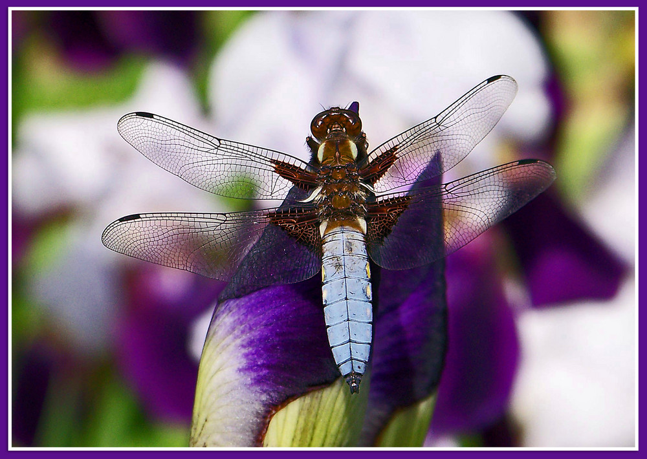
depth at the dragonfly @ column 331, row 207	4.9 inches
the dragonfly @ column 331, row 207 longest visible dimension	2.8 inches
